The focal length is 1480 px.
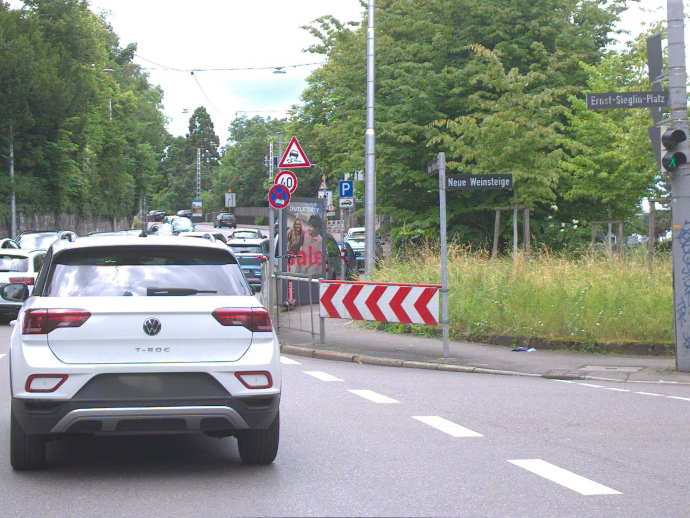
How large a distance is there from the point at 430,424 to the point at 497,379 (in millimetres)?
5645

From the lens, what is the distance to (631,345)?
824 inches

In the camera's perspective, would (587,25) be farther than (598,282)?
Yes

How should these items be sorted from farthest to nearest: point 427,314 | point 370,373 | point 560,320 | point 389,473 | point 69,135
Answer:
1. point 69,135
2. point 560,320
3. point 427,314
4. point 370,373
5. point 389,473

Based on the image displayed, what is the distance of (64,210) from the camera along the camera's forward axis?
69806 millimetres

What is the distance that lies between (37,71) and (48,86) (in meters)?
4.56

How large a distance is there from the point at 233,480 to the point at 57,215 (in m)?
60.4

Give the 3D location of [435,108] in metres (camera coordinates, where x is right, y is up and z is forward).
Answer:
(2.66, 4.39, 43.55)

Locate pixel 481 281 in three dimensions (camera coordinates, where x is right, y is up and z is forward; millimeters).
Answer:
(2154, -355, 23412)

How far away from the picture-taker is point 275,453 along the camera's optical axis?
9290 millimetres

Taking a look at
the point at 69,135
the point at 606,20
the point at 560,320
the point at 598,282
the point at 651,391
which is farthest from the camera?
the point at 69,135

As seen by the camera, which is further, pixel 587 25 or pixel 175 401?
pixel 587 25

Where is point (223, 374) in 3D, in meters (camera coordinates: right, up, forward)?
(-0.73, -0.69, 8.86)

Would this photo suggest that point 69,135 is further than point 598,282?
Yes

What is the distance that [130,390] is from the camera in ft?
28.7

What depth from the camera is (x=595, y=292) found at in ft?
71.9

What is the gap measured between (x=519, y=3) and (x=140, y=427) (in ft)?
102

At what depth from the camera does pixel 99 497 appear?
885 cm

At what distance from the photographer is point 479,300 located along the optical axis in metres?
23.0

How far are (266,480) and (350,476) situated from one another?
0.57 meters

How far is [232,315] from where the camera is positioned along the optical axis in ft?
29.3

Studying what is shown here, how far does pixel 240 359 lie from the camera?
29.2 feet

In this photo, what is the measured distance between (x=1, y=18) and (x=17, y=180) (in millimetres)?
6912
